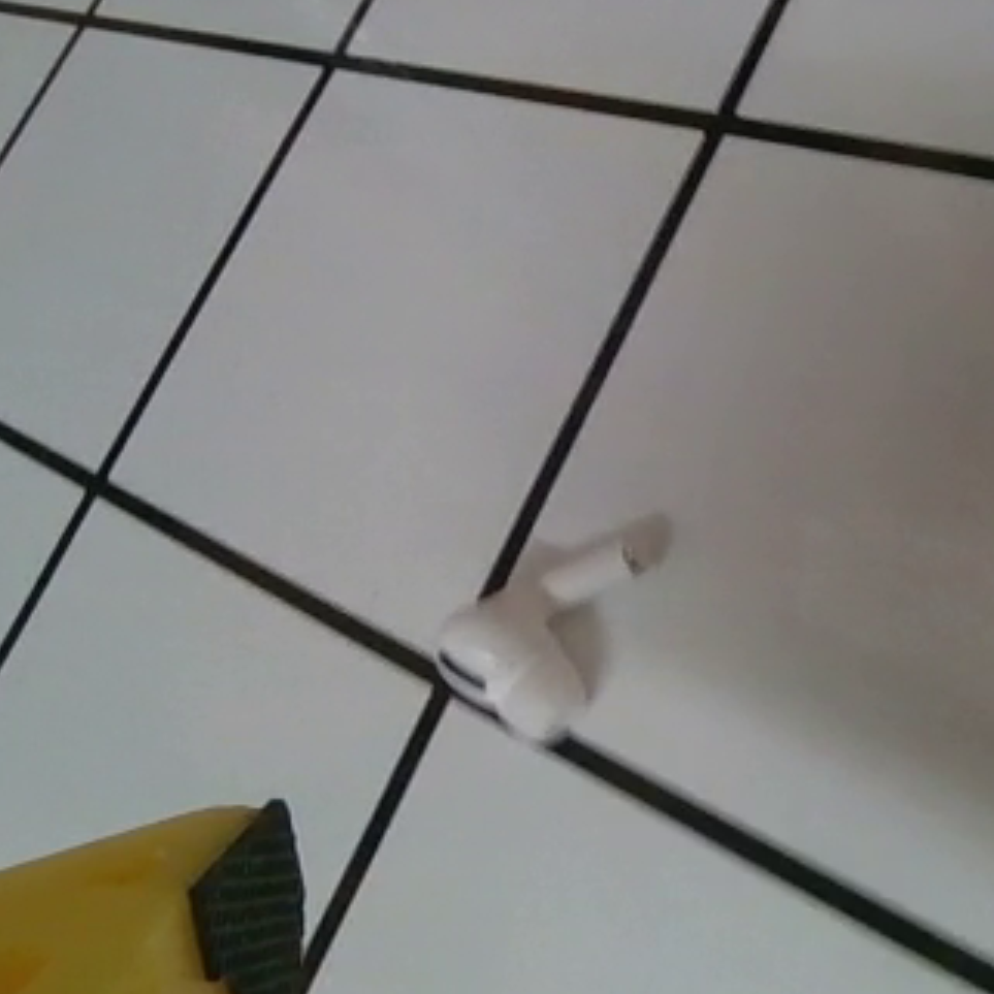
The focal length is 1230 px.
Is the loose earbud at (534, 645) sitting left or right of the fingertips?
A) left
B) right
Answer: A)
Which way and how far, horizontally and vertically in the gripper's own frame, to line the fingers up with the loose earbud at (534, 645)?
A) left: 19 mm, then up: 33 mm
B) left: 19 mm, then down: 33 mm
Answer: B)
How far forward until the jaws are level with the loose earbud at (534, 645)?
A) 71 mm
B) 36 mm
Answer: A)
